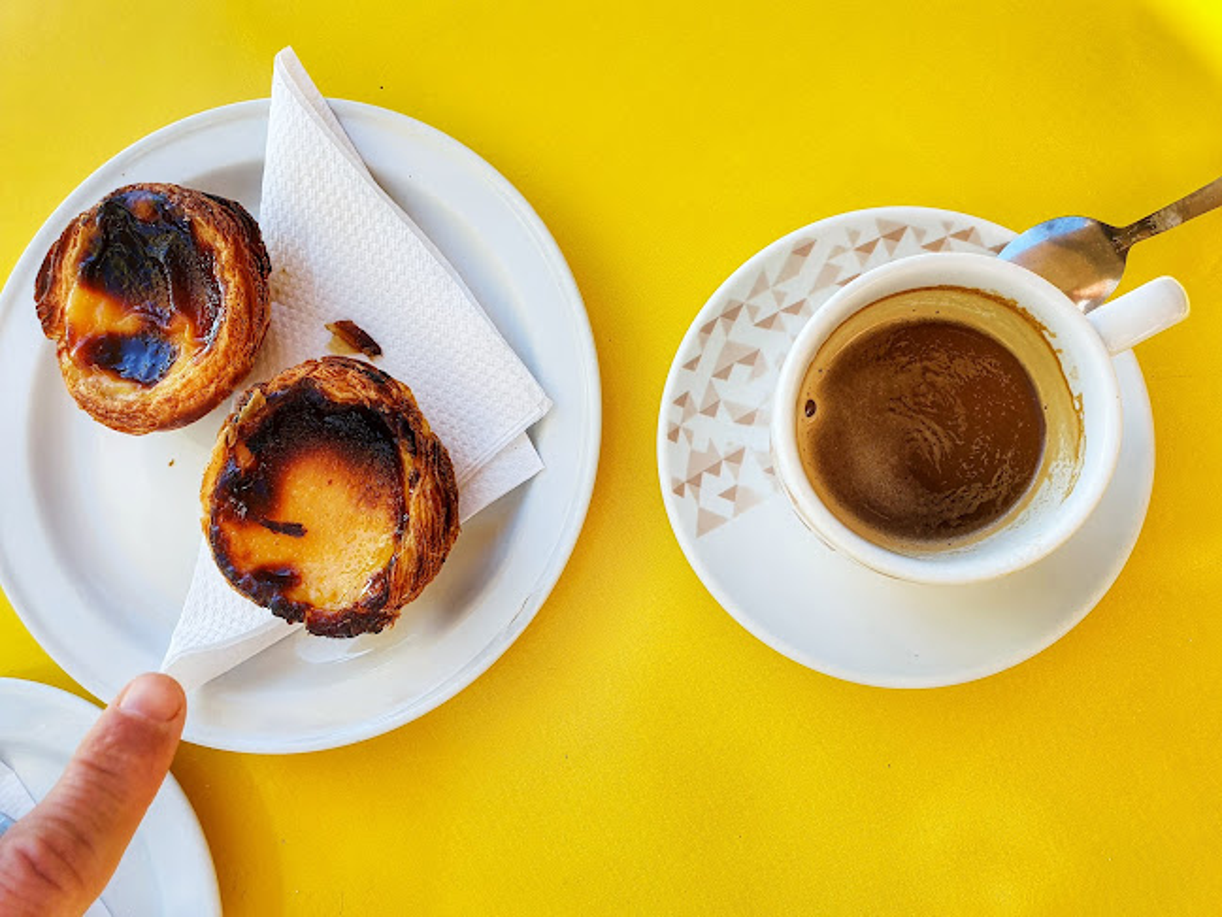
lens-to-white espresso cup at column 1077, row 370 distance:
321mm
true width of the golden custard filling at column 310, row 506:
49mm
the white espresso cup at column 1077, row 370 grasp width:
70mm
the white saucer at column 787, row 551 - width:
114mm
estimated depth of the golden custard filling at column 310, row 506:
366mm
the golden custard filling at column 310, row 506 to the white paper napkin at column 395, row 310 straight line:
56mm
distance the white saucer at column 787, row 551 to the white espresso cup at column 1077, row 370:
79mm
